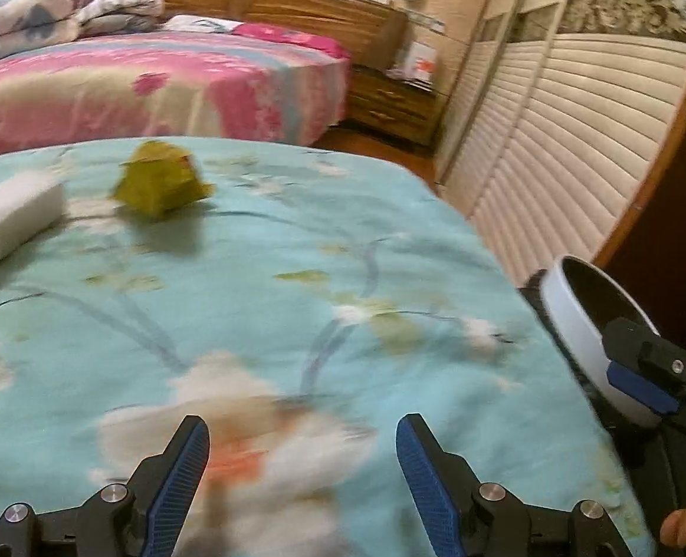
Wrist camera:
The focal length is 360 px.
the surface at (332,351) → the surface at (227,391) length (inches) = 2.4
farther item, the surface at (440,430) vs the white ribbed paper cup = Not visible.
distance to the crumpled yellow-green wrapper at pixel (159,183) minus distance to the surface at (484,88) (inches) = -46.2
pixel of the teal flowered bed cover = (239,289)
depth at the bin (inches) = 9.5
